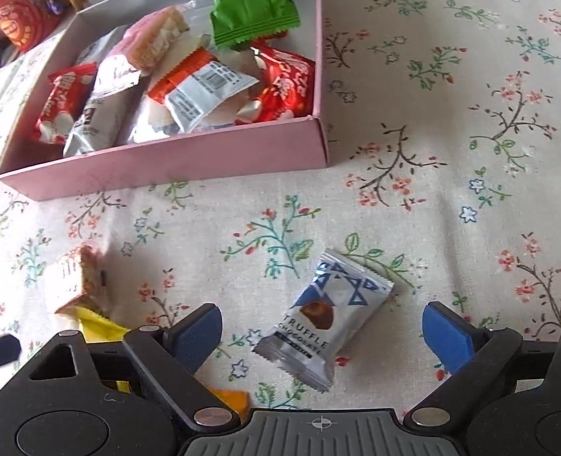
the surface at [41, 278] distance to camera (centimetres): 23.3
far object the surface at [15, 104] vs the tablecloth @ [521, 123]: surface at [15, 104]
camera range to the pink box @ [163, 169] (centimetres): 21.3
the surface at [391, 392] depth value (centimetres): 15.3
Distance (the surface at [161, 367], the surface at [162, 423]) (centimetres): 2.1
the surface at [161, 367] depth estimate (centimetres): 7.6
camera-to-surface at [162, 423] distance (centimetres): 5.6
